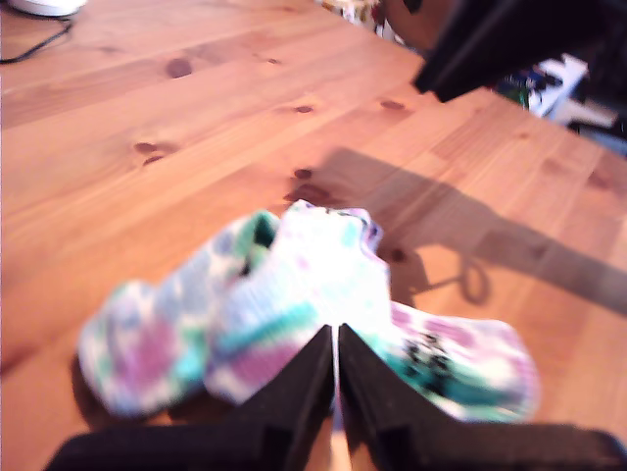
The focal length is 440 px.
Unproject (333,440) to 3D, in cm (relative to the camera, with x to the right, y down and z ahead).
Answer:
(0.5, 10.2, 23.1)

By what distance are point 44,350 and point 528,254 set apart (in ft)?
1.127

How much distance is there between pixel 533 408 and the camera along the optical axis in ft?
0.874

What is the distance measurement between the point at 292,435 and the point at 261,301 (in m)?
0.129

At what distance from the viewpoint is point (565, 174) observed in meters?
0.470

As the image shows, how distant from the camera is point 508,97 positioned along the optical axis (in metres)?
1.030

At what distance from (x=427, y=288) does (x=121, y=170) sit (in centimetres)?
24.4

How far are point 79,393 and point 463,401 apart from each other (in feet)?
0.654

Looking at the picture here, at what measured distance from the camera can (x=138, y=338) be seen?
0.213 metres

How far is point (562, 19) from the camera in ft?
0.702

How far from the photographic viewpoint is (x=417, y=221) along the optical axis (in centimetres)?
36.7

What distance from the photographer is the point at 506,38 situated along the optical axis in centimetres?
22.4

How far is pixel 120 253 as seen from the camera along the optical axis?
28.5 centimetres

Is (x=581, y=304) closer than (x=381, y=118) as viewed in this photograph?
Yes

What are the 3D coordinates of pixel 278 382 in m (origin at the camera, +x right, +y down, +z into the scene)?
(-0.010, 0.030, 0.095)

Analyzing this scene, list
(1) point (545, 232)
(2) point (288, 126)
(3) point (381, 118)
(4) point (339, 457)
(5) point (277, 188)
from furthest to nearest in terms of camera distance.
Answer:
(3) point (381, 118) → (2) point (288, 126) → (1) point (545, 232) → (5) point (277, 188) → (4) point (339, 457)

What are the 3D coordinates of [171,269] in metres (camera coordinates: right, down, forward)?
(-0.097, 0.016, 0.284)

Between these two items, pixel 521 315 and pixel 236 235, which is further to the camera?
pixel 521 315

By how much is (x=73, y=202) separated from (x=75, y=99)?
0.437 feet

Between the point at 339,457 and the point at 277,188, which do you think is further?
the point at 277,188

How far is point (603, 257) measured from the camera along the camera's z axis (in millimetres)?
383

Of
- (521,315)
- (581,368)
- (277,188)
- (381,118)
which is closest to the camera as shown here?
(581,368)

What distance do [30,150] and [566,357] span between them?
0.409 m
